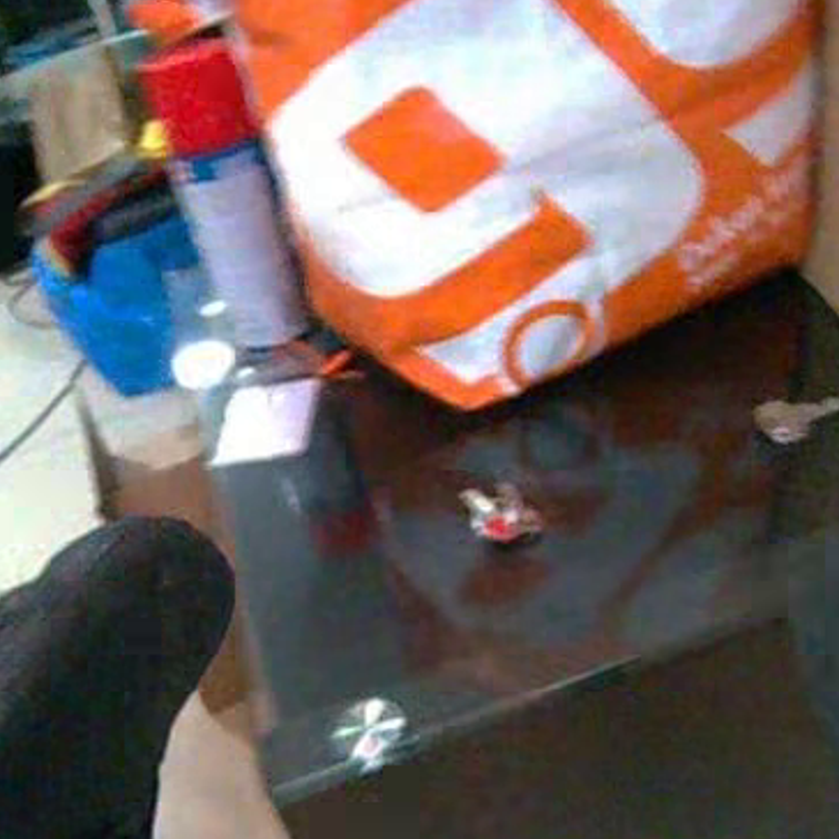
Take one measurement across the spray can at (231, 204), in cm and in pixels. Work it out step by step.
Actual size ~ 19.1 cm
Edges: (180, 44), (276, 345)
Size in pixels = sqrt((276 - 180)**2 + (345 - 44)**2) = 316 px
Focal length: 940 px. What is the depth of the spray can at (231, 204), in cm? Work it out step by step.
Depth = focal length * actual size / size in pixels = 940 * 19.1 / 316 = 56.8 cm
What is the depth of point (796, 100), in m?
0.490
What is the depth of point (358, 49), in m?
0.425
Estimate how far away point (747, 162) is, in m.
0.496
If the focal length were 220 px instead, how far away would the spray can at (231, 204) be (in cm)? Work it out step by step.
Depth = focal length * actual size / size in pixels = 220 * 19.1 / 316 = 13.3 cm
